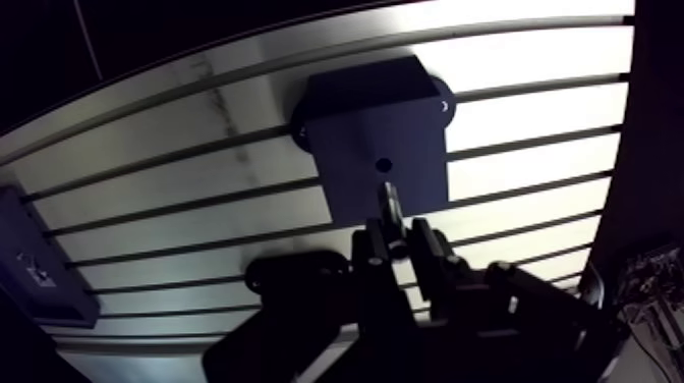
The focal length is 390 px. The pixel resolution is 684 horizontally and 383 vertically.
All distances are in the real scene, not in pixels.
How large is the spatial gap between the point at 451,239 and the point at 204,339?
33.3 centimetres

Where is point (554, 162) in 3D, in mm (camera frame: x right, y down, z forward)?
(197, -29, 298)

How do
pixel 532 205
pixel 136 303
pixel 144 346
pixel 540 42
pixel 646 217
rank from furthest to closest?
pixel 646 217 → pixel 144 346 → pixel 136 303 → pixel 532 205 → pixel 540 42

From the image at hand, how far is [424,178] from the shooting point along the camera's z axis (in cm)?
22.4

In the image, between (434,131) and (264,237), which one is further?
(264,237)

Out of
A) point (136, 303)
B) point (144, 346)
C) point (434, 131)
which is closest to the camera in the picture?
point (434, 131)

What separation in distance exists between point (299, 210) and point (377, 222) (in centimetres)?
16.6

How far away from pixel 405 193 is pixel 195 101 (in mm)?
161

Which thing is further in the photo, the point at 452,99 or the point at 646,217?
the point at 646,217

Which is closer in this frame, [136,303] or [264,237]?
[264,237]

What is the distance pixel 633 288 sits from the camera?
1743mm

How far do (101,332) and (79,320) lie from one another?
7.9 centimetres

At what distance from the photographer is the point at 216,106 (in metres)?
0.271

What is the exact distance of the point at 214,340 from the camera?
0.467 meters

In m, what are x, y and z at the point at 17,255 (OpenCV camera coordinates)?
(-0.383, 0.074, 0.367)

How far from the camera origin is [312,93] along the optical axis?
0.754 feet

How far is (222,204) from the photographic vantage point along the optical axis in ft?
1.072

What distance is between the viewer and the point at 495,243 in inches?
14.08

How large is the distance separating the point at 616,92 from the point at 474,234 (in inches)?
7.37

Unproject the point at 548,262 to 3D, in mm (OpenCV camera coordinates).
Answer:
(244, 74, 377)

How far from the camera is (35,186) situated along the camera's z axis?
31.3 cm

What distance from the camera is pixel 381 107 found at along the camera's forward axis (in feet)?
0.648

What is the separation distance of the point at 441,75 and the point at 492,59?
0.040 metres
